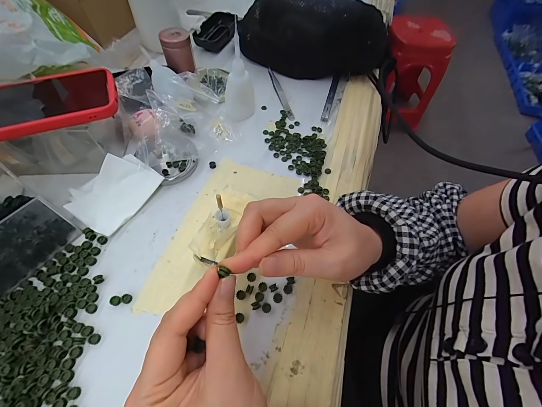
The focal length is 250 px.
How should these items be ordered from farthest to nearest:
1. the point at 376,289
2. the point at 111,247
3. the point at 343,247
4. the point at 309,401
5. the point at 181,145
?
the point at 181,145
the point at 111,247
the point at 376,289
the point at 309,401
the point at 343,247

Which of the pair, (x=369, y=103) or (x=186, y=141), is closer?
(x=186, y=141)

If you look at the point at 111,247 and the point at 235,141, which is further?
the point at 235,141

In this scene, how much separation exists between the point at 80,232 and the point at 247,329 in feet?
0.674

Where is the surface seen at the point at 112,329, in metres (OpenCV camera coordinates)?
(-0.145, 0.115, 0.227)

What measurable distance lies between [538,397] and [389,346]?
178mm

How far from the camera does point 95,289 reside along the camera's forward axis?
240 mm

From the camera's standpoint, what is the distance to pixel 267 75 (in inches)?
17.19

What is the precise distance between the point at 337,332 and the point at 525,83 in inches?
97.89

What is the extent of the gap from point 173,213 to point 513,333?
319 millimetres

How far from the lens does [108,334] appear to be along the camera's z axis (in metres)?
0.224

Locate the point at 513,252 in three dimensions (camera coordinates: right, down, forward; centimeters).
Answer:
(19.7, 4.0, 20.2)

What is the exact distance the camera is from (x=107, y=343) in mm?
222

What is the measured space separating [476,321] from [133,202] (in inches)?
13.75

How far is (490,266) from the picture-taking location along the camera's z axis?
214mm

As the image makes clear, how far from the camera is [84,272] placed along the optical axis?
0.248m

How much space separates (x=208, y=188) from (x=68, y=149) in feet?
0.517

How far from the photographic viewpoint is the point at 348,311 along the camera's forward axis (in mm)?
245

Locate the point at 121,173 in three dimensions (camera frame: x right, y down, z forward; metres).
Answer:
(-0.175, -0.035, 0.290)

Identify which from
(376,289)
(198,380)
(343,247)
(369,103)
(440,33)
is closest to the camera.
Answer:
(198,380)

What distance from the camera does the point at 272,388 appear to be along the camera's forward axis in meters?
0.208

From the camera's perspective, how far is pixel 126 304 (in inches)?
9.33
